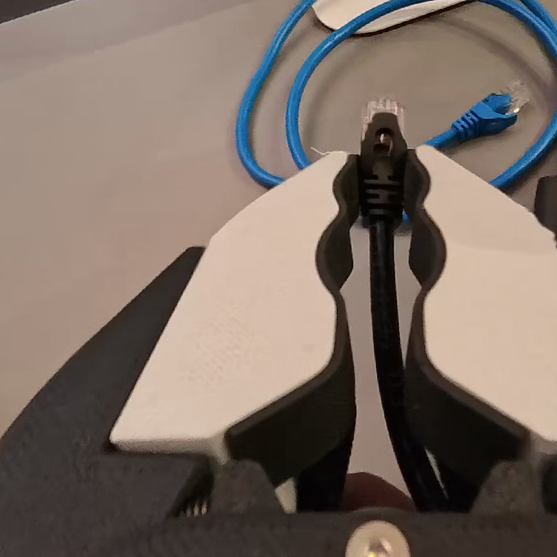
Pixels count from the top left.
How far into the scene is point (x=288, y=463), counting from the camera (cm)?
It's roughly 7.7 centimetres from the lens.
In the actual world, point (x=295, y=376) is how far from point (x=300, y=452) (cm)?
Straight line: 1.1 centimetres.
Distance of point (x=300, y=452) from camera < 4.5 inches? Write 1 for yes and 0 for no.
1
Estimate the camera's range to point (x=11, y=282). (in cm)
The depth is 26.1 centimetres.
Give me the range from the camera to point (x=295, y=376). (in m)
0.074 metres from the camera.
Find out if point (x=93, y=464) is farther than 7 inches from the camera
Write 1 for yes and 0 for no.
0
